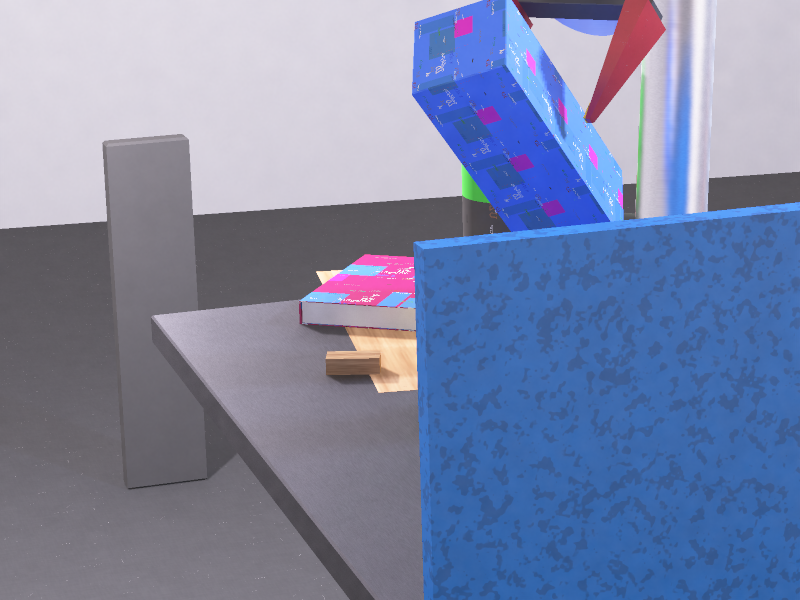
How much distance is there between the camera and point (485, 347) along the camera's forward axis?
1.446 meters

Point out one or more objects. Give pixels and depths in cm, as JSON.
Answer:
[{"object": "box", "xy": [513, 119], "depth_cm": 165.4}, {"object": "book", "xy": [365, 296], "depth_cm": 233.5}]

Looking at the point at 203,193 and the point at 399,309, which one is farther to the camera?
the point at 203,193

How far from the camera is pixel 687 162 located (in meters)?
1.988

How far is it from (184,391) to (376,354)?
68.73 inches

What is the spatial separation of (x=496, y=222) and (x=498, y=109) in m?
0.487

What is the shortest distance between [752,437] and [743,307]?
0.285ft

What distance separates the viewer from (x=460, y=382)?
1.447m

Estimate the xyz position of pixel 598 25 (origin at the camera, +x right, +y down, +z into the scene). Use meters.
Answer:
(0.148, -0.205, 1.780)

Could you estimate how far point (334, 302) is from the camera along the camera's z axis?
231.7 cm

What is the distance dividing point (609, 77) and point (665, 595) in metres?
0.389

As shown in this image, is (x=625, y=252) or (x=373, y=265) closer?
(x=625, y=252)

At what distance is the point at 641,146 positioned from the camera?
2005 millimetres

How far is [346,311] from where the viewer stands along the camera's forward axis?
2.315 metres

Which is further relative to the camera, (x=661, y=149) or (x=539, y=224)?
(x=661, y=149)

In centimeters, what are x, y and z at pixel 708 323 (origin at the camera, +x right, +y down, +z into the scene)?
(19.3, 1.5, 148.7)

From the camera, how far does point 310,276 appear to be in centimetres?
520.1

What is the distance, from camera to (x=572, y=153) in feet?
5.567
